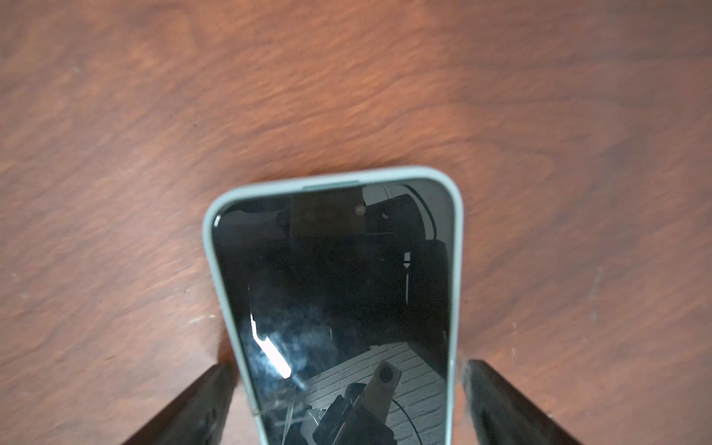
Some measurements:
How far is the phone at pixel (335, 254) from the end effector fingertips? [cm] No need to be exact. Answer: 5
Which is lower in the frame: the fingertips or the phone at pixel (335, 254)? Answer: the fingertips
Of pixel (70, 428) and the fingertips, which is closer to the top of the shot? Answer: the fingertips
